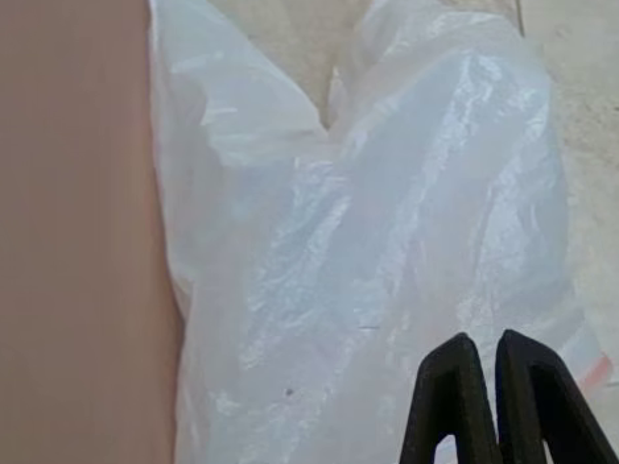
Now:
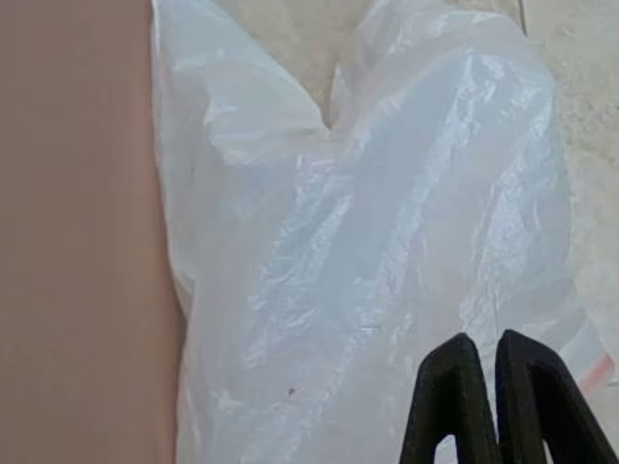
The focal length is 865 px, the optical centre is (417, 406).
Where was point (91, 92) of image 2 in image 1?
[89, 94]
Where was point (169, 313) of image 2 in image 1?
[167, 314]
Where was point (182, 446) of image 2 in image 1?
[181, 447]
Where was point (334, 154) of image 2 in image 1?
[332, 156]
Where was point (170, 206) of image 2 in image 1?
[168, 207]
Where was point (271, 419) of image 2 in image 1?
[269, 420]
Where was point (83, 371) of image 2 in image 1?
[81, 372]
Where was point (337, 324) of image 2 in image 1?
[335, 326]
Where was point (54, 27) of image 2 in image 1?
[52, 29]
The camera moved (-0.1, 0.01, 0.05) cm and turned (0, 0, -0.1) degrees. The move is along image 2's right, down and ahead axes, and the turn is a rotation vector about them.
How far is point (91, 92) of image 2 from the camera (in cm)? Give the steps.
Match in image 1: (89, 94)
Lens distortion: small
Corrected for the turn = (89, 94) rotated by (0, 0, 0.1) degrees = (90, 93)
Disparity in x = 90 − 91 = -1 px, too small to triangulate
Depth by eye ≈ 49.7 cm
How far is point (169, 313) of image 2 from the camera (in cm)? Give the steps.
Match in image 1: (167, 314)
Lens distortion: small
Corrected for the turn = (167, 314) rotated by (0, 0, 0.1) degrees = (167, 314)
Disparity in x = 167 − 169 = -2 px, too small to triangulate
Depth by eye ≈ 60.0 cm
